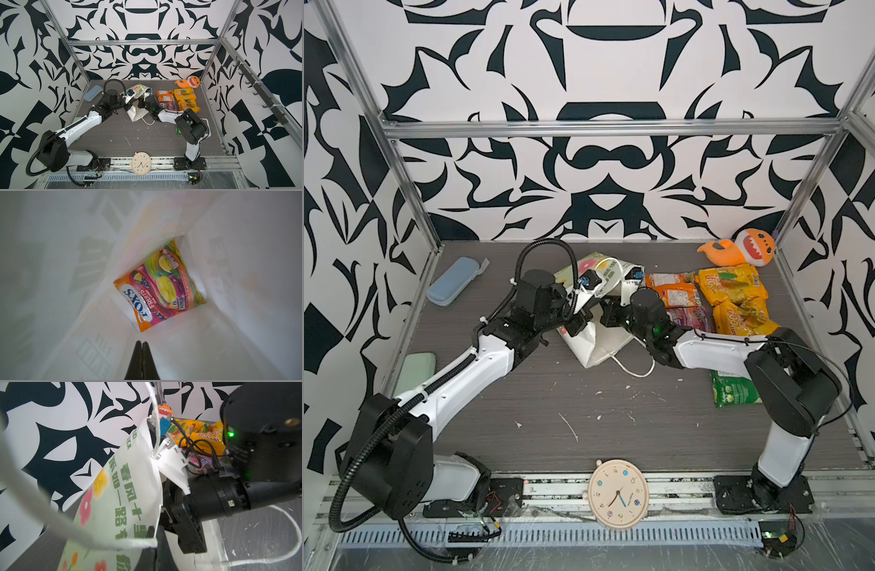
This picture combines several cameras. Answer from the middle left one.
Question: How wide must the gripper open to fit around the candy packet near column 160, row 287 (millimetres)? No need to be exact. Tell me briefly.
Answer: To fit around the candy packet near column 160, row 287, the fingers should spread 135 mm.

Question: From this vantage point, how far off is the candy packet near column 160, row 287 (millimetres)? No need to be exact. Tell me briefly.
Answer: In camera coordinates, the candy packet near column 160, row 287 has a depth of 203 mm.

